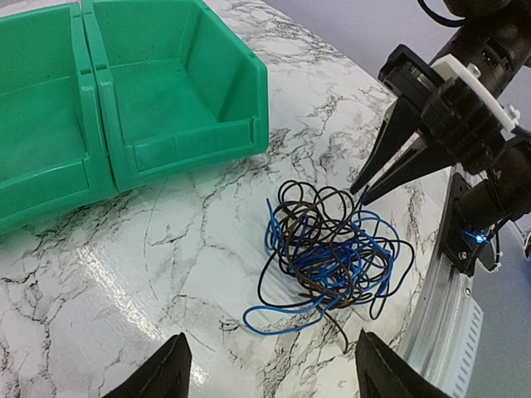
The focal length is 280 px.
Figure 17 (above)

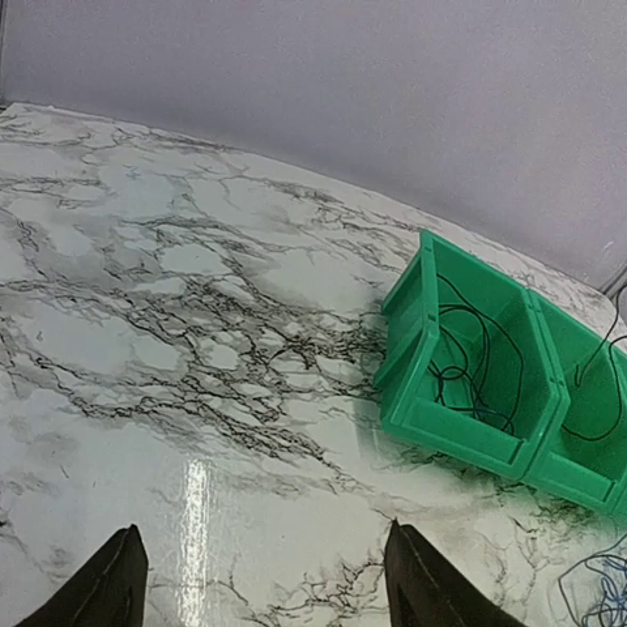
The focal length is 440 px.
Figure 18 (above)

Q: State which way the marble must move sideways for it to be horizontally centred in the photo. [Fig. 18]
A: right
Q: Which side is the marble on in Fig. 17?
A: left
